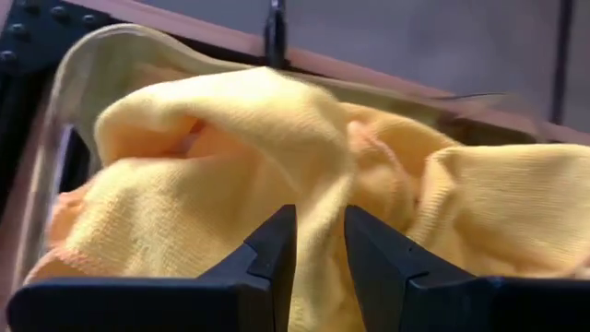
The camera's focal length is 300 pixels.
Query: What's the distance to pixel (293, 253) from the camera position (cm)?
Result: around 8.9 centimeters
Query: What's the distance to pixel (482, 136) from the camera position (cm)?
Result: around 27.6 centimeters
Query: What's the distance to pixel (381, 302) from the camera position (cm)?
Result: around 7.3 centimeters
